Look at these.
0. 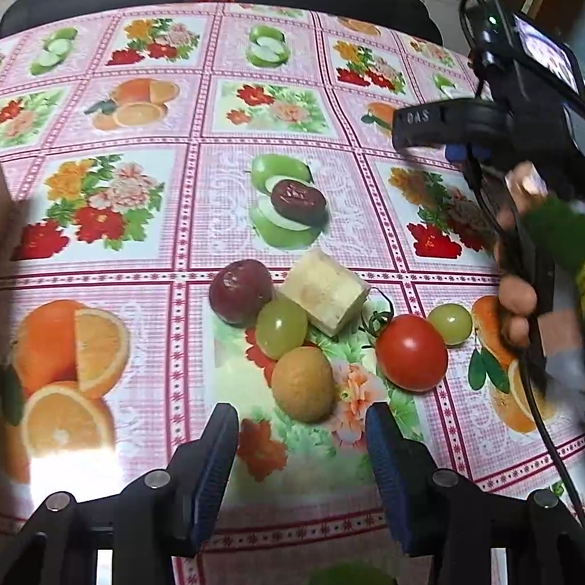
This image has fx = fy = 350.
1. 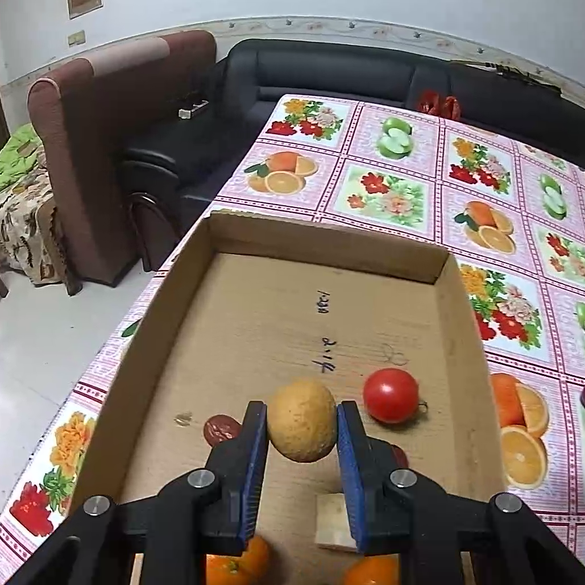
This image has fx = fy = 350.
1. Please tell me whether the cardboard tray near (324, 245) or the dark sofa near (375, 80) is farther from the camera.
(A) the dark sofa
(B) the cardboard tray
(A)
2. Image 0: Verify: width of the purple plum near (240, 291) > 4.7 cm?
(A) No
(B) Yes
(A)
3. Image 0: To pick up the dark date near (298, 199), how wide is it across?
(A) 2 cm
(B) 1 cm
(A)
